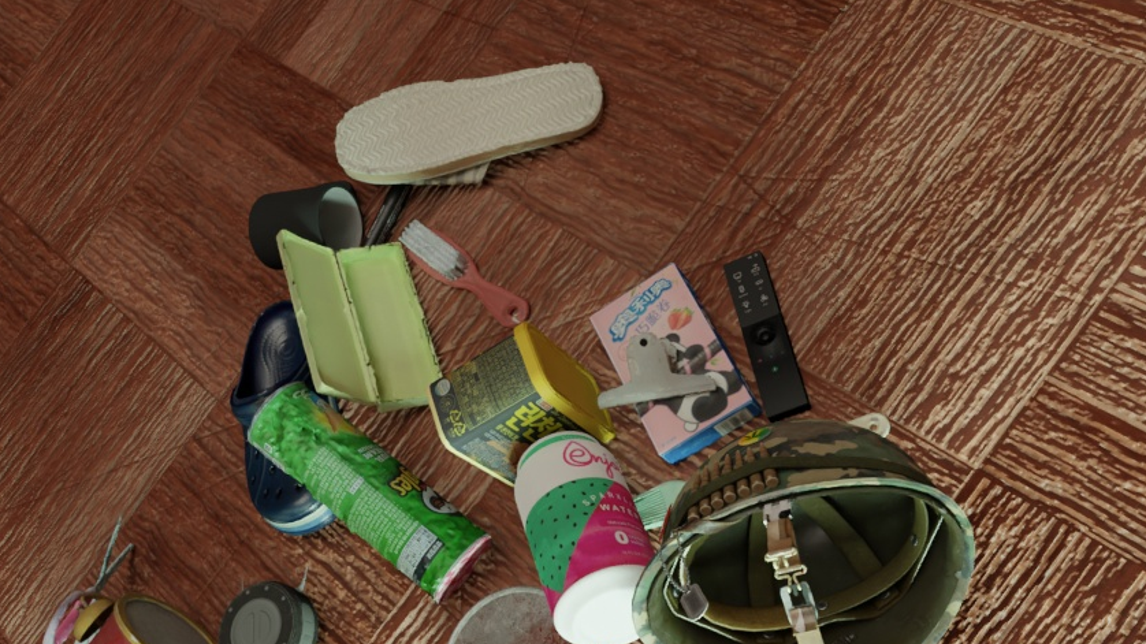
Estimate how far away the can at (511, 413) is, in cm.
103.2
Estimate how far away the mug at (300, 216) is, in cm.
127.3
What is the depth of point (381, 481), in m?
1.027
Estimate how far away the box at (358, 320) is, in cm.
116.4
